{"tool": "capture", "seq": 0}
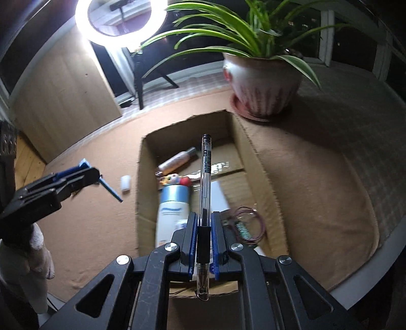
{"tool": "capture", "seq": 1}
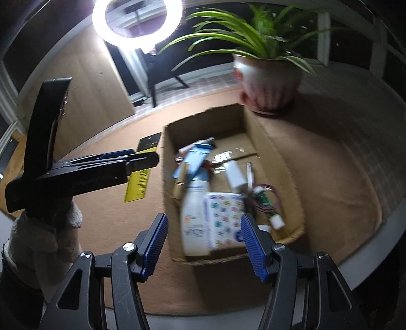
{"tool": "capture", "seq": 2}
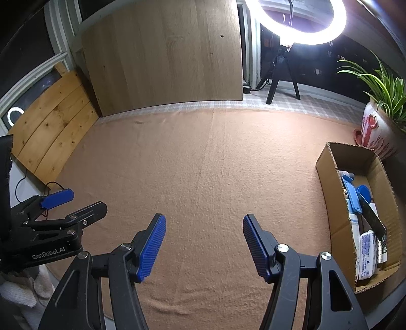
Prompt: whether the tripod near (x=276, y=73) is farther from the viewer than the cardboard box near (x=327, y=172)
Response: yes

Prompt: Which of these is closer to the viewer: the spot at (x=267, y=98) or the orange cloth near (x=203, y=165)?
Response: the orange cloth near (x=203, y=165)

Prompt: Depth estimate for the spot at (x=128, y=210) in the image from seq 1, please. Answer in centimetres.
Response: 29.2 cm

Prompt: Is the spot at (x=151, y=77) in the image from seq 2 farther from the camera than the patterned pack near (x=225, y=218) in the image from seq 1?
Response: yes

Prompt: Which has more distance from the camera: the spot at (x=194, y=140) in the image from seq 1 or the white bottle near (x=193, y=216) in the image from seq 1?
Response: the spot at (x=194, y=140) in the image from seq 1

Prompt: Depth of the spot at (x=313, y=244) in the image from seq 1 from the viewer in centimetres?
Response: 18.0 cm

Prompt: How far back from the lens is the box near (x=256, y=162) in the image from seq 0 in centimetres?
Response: 19.8 cm

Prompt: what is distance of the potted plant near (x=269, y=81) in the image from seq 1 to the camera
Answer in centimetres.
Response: 24.6 cm

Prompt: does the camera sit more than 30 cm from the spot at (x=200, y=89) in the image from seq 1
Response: yes

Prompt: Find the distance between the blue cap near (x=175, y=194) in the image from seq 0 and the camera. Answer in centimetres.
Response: 22.9 cm

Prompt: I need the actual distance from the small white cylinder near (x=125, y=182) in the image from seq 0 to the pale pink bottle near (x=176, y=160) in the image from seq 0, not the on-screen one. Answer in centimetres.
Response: 11.9 cm

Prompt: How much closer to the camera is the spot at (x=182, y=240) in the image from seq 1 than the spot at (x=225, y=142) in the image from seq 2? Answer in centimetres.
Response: 12.6 cm

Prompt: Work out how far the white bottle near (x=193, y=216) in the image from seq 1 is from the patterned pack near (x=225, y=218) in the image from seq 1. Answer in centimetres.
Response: 4.7 cm

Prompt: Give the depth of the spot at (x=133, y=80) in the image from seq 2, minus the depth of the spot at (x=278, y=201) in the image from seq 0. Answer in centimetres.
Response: 19.8 cm

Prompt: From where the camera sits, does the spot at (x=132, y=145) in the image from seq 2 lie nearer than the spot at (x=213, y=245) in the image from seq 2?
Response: no

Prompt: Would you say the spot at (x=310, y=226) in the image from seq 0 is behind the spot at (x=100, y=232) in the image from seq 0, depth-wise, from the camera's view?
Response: no

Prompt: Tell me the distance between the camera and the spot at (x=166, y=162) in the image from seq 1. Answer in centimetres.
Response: 25.9 cm

